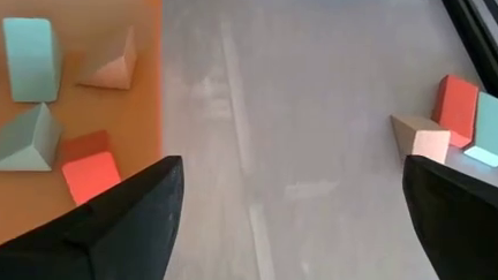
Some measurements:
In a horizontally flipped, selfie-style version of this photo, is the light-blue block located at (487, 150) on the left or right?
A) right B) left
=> B
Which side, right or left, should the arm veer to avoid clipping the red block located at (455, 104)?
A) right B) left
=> B
